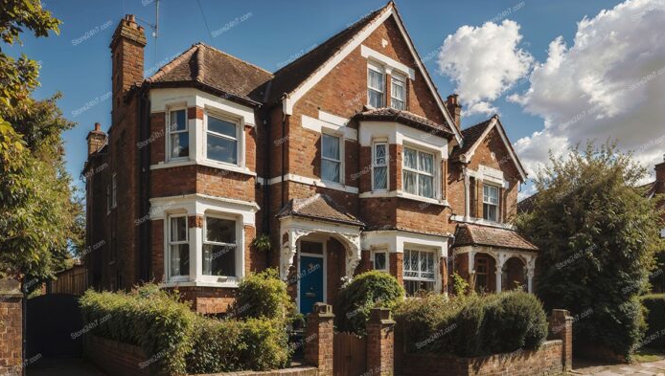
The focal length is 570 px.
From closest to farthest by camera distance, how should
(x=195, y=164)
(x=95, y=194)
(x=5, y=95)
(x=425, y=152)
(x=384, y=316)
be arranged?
1. (x=5, y=95)
2. (x=384, y=316)
3. (x=195, y=164)
4. (x=425, y=152)
5. (x=95, y=194)

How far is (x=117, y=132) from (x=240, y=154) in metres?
4.99

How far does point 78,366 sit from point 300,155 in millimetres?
8214

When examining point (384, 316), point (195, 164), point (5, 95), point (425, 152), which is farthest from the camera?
point (425, 152)

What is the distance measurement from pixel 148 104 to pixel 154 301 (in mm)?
7519

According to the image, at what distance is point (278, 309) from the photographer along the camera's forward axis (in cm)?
1360

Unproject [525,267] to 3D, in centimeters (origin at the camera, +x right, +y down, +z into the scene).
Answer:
(756, 311, 2229)

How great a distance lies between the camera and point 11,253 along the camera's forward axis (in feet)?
36.0

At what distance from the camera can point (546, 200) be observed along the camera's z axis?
73.8 ft

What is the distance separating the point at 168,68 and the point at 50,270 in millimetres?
8744

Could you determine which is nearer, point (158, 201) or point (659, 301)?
point (158, 201)

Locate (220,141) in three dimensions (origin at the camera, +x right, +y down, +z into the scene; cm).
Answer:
(-319, -134, 1623)

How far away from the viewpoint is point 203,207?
15.1 meters

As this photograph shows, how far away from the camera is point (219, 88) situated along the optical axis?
15997mm

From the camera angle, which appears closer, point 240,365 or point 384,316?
point 240,365

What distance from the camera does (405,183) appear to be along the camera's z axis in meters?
18.8

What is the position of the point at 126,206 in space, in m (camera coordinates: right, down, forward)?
(-6.06, 0.54, 16.75)

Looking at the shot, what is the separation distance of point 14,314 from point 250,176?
759cm

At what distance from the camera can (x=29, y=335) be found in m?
15.8

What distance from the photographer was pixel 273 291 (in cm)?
1365

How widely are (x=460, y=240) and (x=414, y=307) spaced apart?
7.93m

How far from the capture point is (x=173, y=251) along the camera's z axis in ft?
50.6
